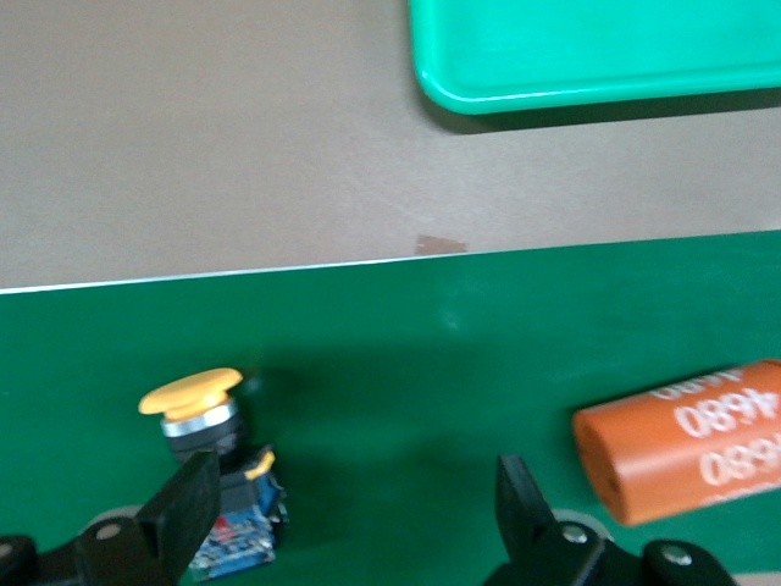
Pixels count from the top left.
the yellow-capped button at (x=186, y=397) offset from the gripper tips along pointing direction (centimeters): 2.5
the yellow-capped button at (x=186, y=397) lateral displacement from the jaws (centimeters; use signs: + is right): -7.1
